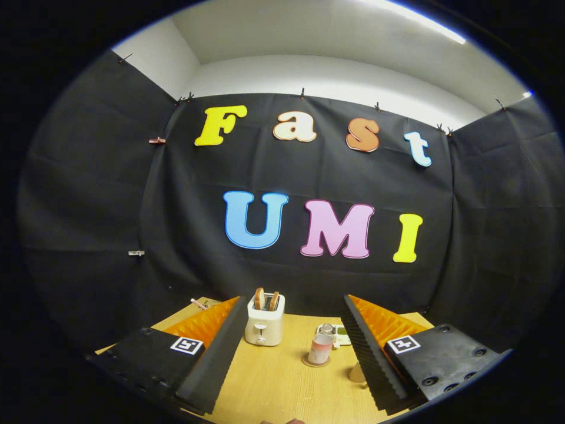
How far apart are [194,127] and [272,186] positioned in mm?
690

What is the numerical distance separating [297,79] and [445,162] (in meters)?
1.32

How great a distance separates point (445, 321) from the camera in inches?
26.67

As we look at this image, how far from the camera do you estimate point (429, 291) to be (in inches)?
33.78

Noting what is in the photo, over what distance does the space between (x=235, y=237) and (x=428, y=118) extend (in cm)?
178.9

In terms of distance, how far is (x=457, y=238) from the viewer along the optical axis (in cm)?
84.7

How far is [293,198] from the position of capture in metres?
0.93

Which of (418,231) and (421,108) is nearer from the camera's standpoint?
(418,231)

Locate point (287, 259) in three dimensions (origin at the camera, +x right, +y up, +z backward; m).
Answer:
(0.021, -0.261, -0.891)

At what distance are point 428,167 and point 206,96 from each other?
1.62 m

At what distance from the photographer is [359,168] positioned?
0.96 metres

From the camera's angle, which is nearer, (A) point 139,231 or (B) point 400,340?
(B) point 400,340

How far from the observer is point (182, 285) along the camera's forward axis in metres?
0.87

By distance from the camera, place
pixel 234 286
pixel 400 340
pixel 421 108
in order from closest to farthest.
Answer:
pixel 400 340, pixel 234 286, pixel 421 108

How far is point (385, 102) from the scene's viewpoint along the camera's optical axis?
1096 mm

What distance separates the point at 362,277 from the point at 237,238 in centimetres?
66.7

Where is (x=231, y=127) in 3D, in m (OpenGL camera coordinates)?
(-0.312, 0.569, -1.009)

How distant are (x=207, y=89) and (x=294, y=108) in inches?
30.53

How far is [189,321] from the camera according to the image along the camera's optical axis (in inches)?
3.66

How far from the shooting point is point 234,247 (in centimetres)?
90.4

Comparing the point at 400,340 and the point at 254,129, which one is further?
the point at 254,129

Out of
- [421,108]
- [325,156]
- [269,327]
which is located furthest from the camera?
[421,108]

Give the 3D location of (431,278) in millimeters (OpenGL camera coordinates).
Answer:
(920, -474, -869)
